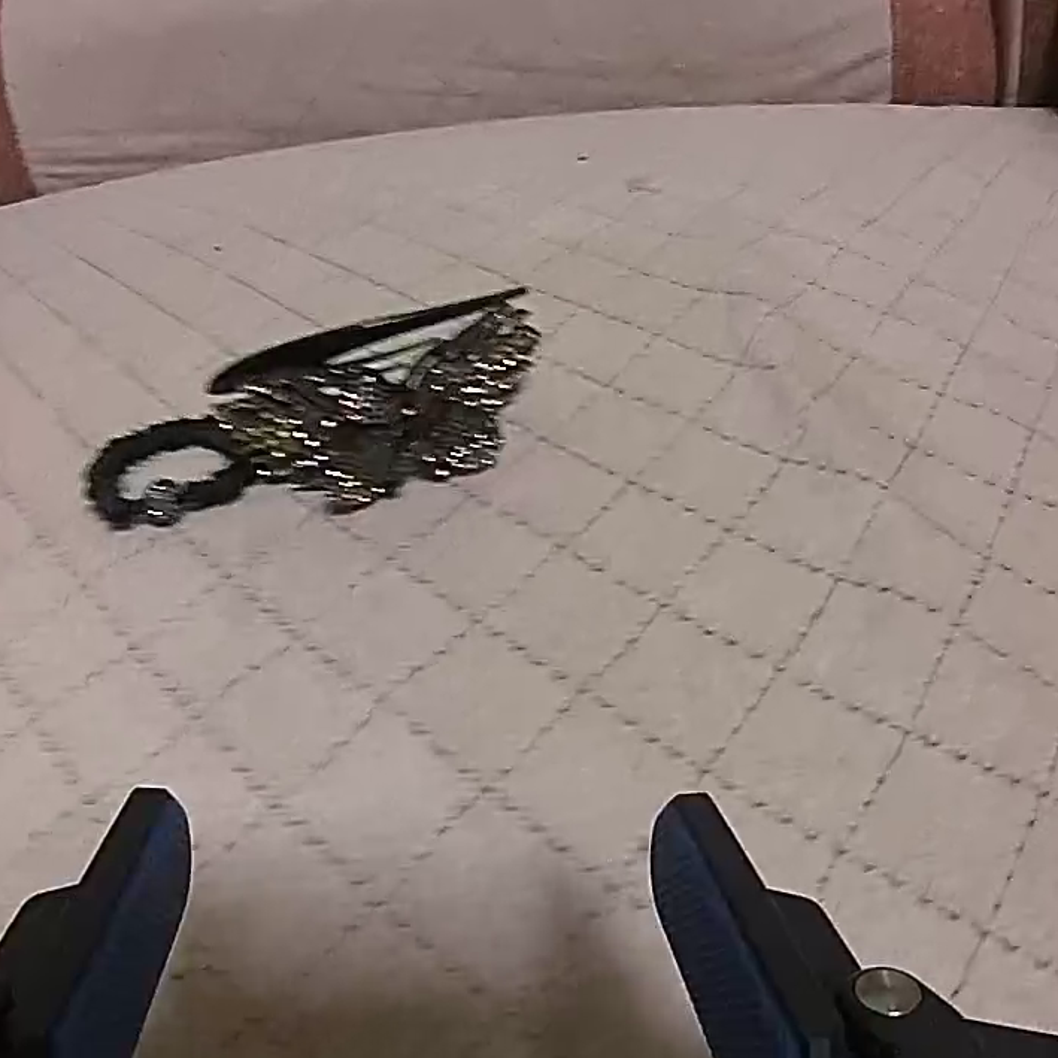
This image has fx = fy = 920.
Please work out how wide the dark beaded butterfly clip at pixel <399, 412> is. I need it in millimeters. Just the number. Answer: 54
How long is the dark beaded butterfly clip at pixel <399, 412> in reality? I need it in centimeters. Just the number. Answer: 15.1
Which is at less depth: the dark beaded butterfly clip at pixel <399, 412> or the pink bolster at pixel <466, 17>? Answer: dark beaded butterfly clip
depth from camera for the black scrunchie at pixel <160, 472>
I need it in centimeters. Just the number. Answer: 29.7
